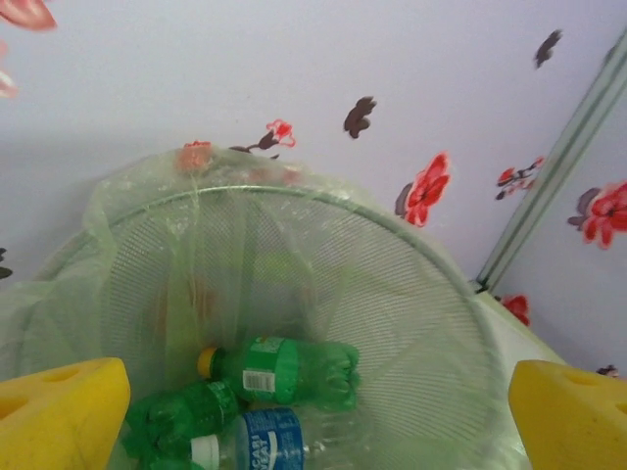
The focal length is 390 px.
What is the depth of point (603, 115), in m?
0.56
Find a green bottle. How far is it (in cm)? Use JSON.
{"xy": [279, 371], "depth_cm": 34.2}
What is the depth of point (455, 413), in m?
0.23
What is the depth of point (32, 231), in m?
0.28
